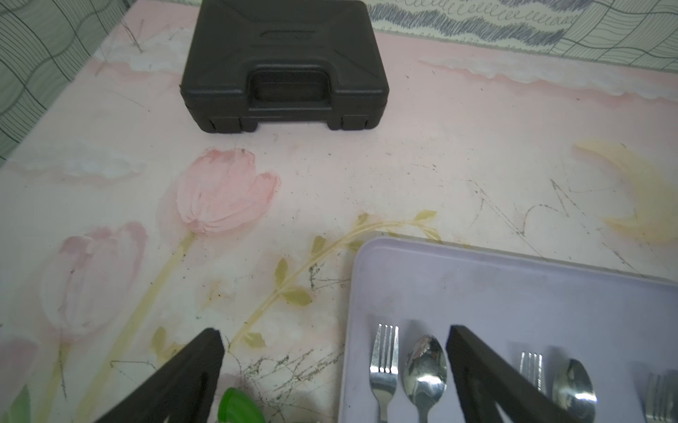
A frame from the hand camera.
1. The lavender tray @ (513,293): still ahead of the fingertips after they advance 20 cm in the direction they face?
nope
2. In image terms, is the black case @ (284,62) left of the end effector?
yep
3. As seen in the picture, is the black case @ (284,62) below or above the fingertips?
above
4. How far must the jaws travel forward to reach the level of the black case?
25.7 cm
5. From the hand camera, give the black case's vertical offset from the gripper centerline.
10.4 cm up
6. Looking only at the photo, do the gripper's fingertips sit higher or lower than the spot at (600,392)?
higher
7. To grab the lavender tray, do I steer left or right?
right
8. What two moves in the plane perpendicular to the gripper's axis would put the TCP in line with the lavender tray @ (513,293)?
18.3 cm right, then 9.7 cm down
